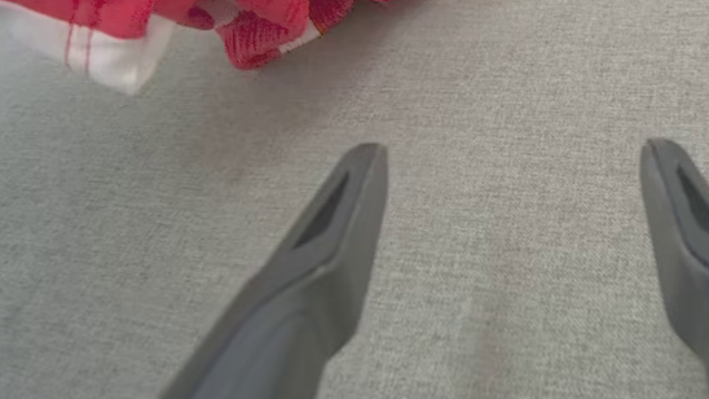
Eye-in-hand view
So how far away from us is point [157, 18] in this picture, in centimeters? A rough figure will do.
~20cm.
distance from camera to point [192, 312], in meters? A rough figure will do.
~0.21m.
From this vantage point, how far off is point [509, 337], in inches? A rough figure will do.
~6in.
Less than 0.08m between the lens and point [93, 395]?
No.
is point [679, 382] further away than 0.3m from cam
No.
